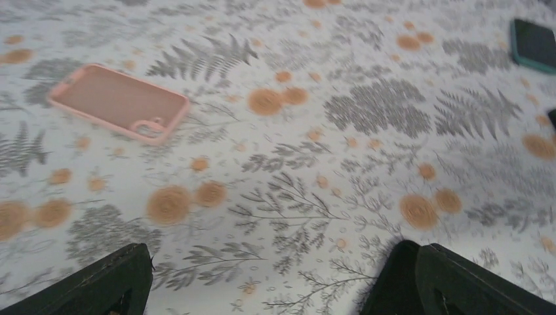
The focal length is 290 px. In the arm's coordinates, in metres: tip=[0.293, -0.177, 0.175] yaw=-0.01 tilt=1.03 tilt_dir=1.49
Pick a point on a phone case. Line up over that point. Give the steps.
Phone case: pixel (122, 103)
Where the gripper would land: (262, 310)
Gap right in the image: about -0.175 m
Gap up in the image: about 0.215 m
Image right, in the arm's axes = (cos(yaw), sin(yaw)) = (cos(-0.01), sin(-0.01)) = (1.000, -0.010)
Image up, in the arm's axes = (-sin(yaw), cos(yaw)) = (0.010, 1.000)
Move = gap right * image right + gap up * image up = -0.175 * (1.000, -0.010) + 0.215 * (0.010, 1.000) = (-0.173, 0.217) m
Target = tip + move = (0.293, -0.177) + (-0.173, 0.217) = (0.120, 0.040) m
Distance to move = sqrt((-0.173)^2 + 0.217^2) = 0.278 m
Lined up to begin with (within 0.02 m)? 0.278 >= 0.02, so no
